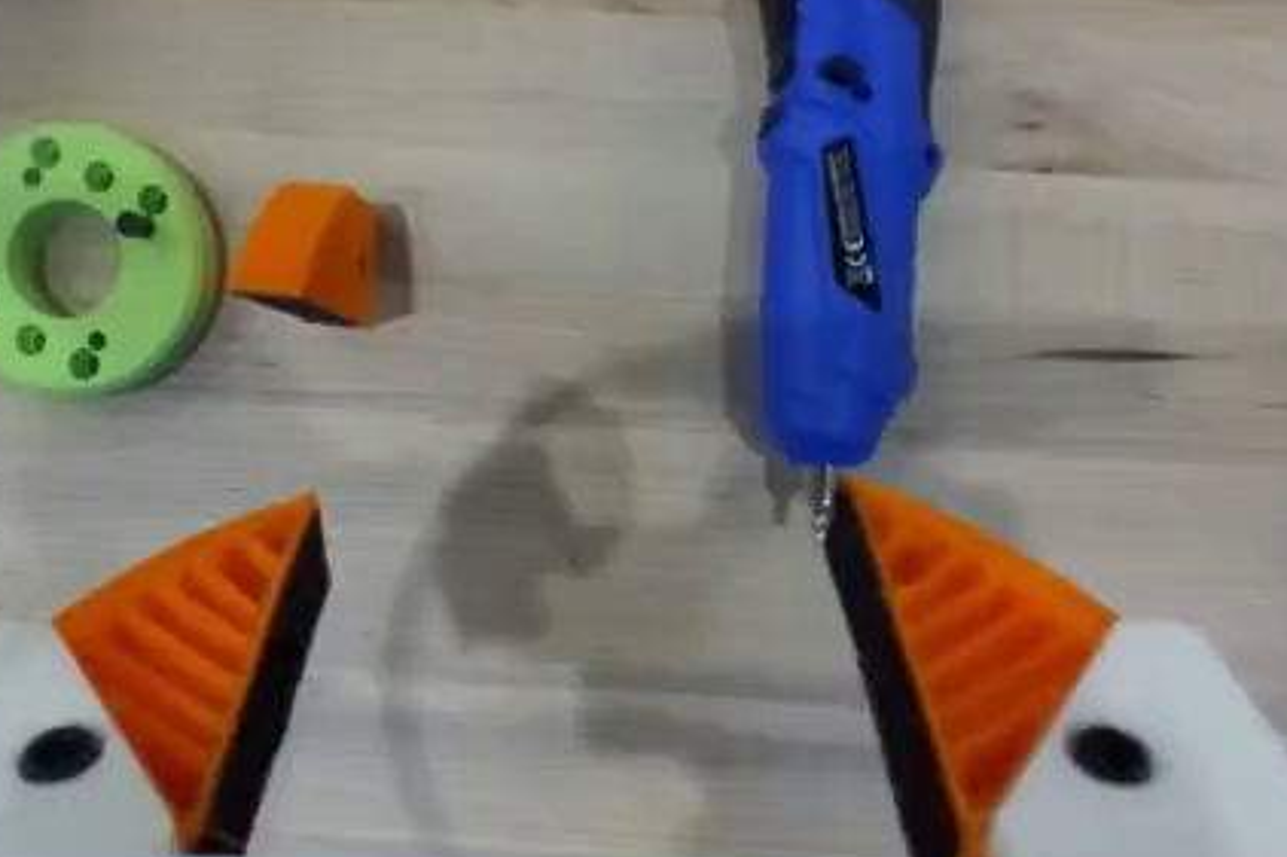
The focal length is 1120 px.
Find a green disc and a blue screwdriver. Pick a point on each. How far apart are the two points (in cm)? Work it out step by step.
Green disc: at (68, 169), depth ≈ 35.8 cm
Blue screwdriver: at (849, 150), depth ≈ 32.6 cm
Gap across the image ≈ 24.2 cm
Depth gap = 35.8 - 32.6 = 3.2 cm
Total distance = √(gap across the image² + depth gap²) = √(24.2² + 3.2²) = 24.4 cm
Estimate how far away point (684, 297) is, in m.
0.371
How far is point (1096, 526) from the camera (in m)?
0.367
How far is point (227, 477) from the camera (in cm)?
37.9
